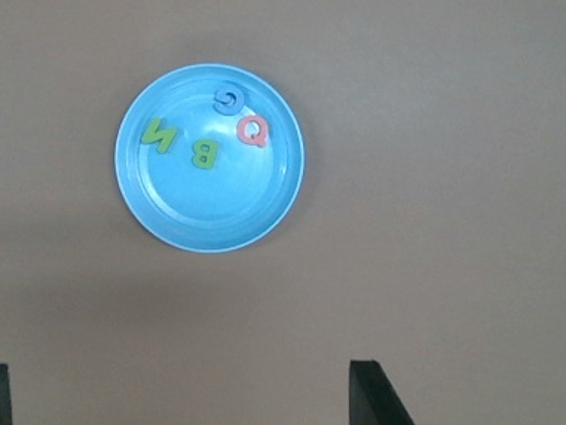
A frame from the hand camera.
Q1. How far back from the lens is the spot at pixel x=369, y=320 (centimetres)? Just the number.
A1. 64.8

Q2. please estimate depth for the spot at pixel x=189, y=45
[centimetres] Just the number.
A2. 60.4

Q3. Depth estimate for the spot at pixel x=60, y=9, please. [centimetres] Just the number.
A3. 59.1

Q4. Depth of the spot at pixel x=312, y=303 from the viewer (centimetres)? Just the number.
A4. 64.2

